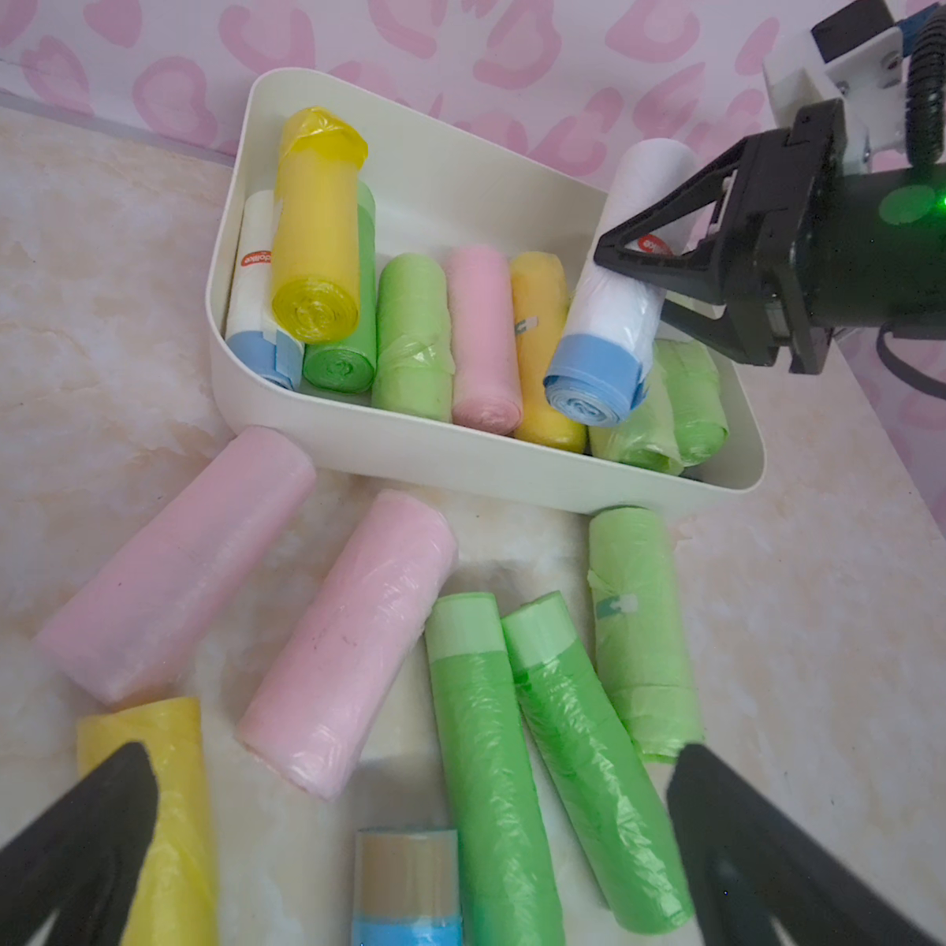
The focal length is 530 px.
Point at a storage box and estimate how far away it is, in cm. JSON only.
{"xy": [462, 191], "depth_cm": 42.2}
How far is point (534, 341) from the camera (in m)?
0.367
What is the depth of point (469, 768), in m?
0.243
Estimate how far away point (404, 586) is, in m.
0.254
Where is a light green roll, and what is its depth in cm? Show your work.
Location: (604, 786)
Opposite edges: (555, 786), (635, 751)
Size in the image = sqrt((635 - 555)^2 + (786 - 751)^2) = 87 px
Physical size ≈ 4.3 cm
Depth = focal length * physical size / size in the image = 530 * 4.3 / 87 = 26.2 cm
